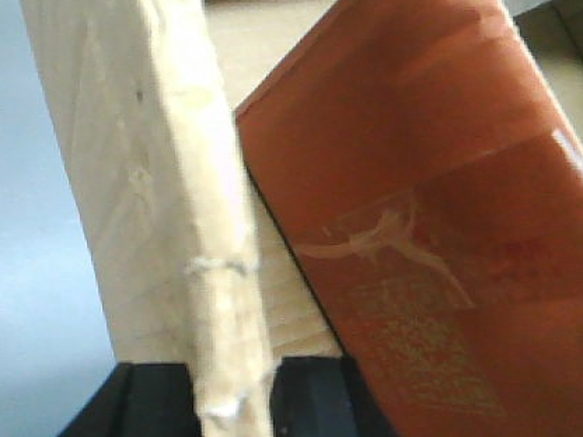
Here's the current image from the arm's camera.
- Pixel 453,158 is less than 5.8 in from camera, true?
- nope
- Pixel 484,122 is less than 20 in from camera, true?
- yep
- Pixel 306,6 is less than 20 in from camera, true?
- yep
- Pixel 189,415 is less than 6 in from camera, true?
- yep
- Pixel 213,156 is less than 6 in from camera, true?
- yep
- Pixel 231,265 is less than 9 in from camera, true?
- yep
